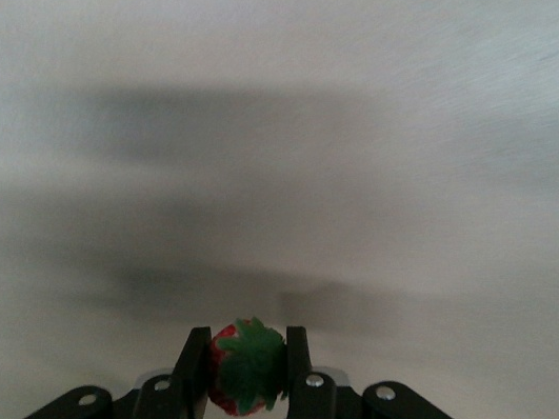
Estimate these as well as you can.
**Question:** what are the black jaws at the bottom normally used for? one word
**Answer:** Gripping

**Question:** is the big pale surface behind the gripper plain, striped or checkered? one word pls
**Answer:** Plain

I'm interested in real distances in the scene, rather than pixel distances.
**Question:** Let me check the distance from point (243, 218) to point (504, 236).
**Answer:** 115 millimeters

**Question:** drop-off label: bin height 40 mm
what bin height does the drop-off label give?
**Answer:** The label gives a bin height of 40 mm.

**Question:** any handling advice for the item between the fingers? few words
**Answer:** Grip gently, don't squash it

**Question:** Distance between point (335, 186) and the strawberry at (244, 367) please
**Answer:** 86 millimeters

